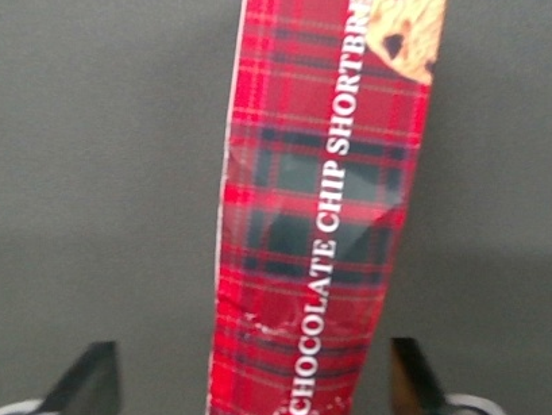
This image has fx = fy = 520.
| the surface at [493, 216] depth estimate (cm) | 19 |
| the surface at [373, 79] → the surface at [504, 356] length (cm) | 15 |
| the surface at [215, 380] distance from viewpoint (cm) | 11 |
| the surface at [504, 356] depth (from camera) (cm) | 20 |
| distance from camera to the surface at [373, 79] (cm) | 10 |
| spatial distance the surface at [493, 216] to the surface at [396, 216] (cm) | 10 |
